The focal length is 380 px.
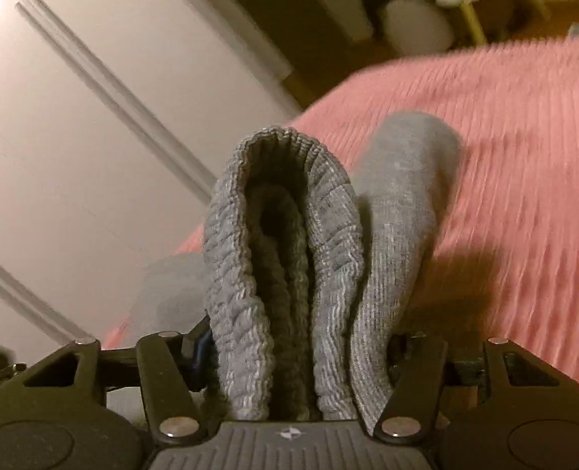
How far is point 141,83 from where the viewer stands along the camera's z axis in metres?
1.240

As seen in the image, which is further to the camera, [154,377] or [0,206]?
[0,206]

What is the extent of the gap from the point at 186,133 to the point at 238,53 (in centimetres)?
39.7

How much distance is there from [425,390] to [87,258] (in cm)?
142.9

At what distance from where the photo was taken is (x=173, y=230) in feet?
4.601

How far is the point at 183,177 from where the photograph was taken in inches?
54.32

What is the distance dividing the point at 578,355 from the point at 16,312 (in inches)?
62.34

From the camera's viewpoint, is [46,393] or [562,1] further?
[562,1]

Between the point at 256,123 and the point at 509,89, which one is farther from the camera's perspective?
the point at 256,123

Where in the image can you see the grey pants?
(285, 271)

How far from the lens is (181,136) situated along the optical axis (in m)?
1.344

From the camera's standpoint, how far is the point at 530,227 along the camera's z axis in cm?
24.8

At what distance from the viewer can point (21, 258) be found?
3.759 feet

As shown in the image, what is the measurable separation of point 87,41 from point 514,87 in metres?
1.359

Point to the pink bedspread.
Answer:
[563, 170]

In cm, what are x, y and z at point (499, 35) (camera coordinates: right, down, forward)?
(96.8, -91.9, 138.1)

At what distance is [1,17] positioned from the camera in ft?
3.014

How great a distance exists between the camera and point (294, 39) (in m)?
2.764

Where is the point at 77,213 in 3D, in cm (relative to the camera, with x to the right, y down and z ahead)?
(-76.6, -7.5, 122.6)
